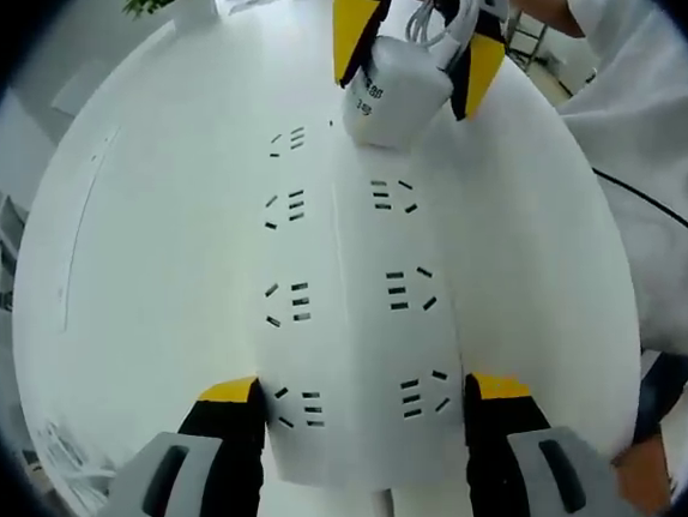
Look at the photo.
Please tell me the depth of the round white desk at (x=143, y=274) as seen from the camera. Round it.
6 in

What depth does the camera see the spot at pixel (x=463, y=348) at? Round it.
5 in

What depth does the camera see the blocky white charger at (x=392, y=91) at? Round it.
3 in

How far does the long white plastic power strip at (x=349, y=310) lie from the point of view of this shot? Round it.
4 in

Work out which of the spot at pixel (x=197, y=410) and the spot at pixel (x=240, y=173) is closer to the camera.
The spot at pixel (x=197, y=410)

Tell me if the spot at pixel (x=367, y=212) is nearer to the camera than 5.6 in.
Yes

Is the camera more than 2.3 in away from the spot at pixel (x=384, y=433)?
Yes

